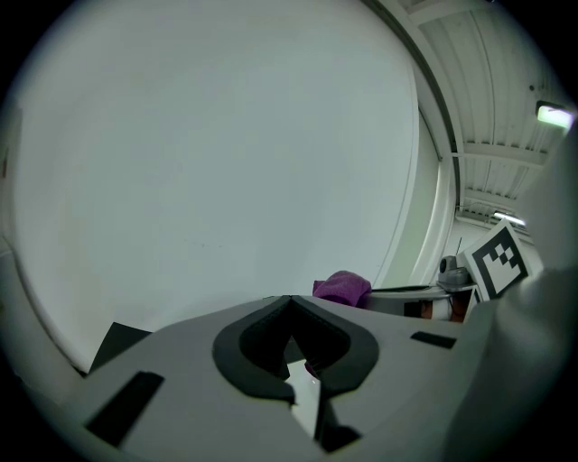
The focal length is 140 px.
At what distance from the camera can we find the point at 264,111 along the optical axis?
21.6 centimetres

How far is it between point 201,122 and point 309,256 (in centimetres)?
38.0

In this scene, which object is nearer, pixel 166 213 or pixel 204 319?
pixel 204 319

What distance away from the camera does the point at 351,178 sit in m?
0.35

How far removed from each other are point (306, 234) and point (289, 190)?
0.11 metres

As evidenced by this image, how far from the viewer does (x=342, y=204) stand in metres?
0.36

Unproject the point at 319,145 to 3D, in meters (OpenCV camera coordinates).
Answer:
(0.070, -0.202, 0.287)

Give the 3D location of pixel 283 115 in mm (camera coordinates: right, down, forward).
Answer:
(-13, -242, 233)

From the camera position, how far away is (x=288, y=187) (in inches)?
11.17

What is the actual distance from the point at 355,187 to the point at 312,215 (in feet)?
0.56

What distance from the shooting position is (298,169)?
28.2 centimetres

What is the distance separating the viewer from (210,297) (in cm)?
27.1

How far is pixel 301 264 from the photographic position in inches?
13.88

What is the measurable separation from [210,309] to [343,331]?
34.3 cm

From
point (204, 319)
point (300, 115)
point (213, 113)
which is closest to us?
point (204, 319)

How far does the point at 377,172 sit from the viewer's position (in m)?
0.40

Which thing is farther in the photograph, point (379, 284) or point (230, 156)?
point (379, 284)
